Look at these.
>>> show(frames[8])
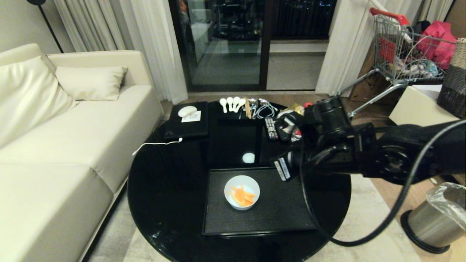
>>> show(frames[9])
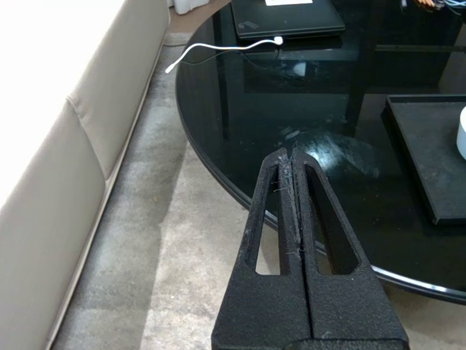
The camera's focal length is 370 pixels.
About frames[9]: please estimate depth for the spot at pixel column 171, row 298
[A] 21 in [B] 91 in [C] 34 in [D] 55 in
C
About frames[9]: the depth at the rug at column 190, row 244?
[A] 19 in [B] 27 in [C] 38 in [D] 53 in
C
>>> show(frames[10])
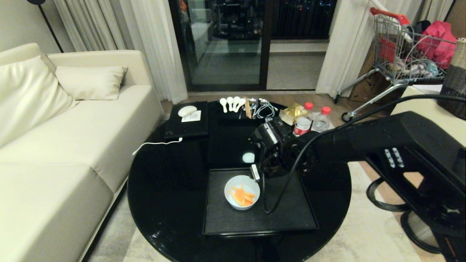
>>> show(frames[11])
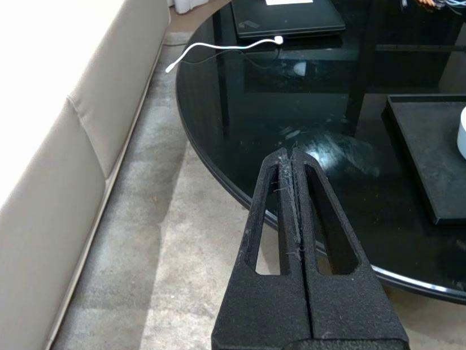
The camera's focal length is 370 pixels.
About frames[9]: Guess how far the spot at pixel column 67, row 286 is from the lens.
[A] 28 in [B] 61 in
A
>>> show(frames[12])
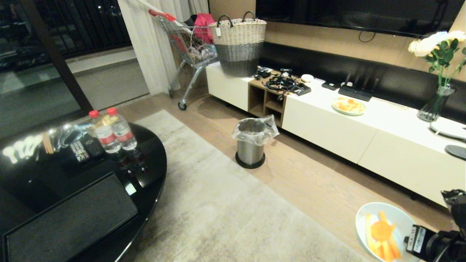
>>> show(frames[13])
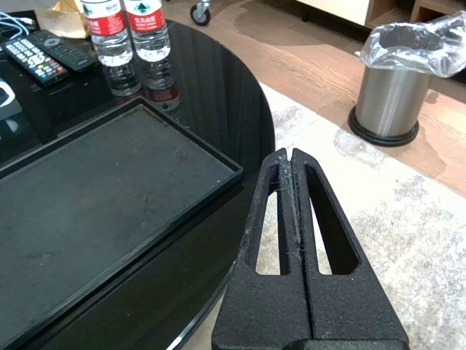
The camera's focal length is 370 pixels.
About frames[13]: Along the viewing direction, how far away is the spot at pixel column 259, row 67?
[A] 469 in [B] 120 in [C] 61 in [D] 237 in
C
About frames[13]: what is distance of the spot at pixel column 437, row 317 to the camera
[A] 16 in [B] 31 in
B
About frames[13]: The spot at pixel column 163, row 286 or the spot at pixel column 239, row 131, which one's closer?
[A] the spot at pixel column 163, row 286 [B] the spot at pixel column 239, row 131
A
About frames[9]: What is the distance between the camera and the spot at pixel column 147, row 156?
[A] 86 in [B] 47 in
B
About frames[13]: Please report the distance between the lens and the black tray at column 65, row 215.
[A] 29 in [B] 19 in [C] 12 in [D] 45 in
B
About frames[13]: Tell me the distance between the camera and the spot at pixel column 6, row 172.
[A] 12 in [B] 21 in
B
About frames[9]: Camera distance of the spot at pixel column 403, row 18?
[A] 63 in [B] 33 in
B
